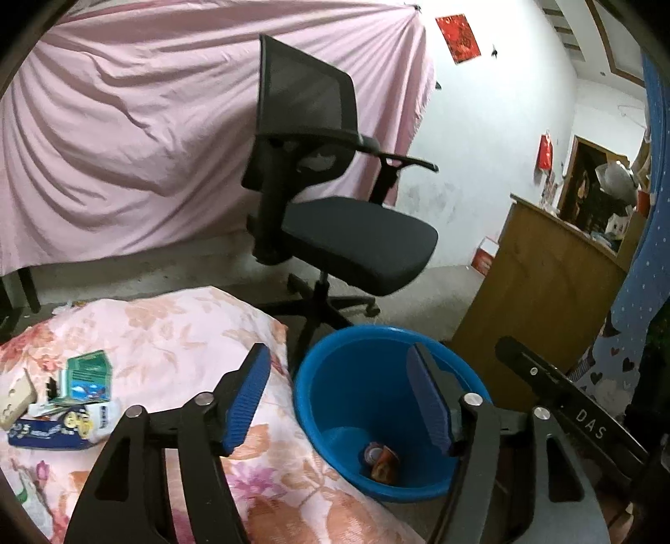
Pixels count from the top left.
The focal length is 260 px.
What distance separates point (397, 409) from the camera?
42.4 cm
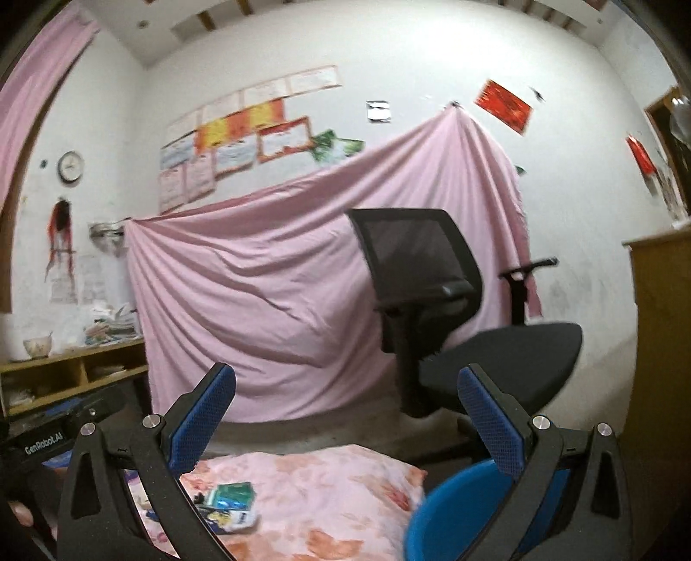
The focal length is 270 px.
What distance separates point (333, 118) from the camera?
112.7 cm
